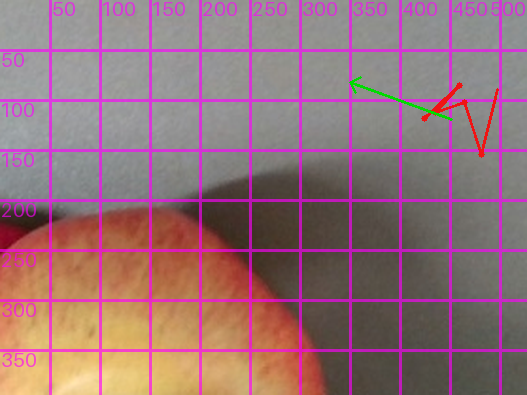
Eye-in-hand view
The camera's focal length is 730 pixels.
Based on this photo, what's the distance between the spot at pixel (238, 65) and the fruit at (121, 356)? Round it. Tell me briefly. Straight line: 8 centimetres.
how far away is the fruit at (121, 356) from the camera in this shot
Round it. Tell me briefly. About 11 centimetres from the camera.
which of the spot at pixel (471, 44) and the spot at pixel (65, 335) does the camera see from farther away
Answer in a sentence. It would be the spot at pixel (471, 44).
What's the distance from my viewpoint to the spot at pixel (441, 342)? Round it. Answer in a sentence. Its depth is about 17 centimetres.
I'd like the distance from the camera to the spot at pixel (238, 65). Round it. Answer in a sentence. It's about 17 centimetres away.
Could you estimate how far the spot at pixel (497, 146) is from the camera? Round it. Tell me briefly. 16 centimetres from the camera.
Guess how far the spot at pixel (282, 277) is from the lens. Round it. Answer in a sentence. The depth is 17 centimetres.
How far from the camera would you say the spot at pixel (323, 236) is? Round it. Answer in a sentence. It's about 17 centimetres away.
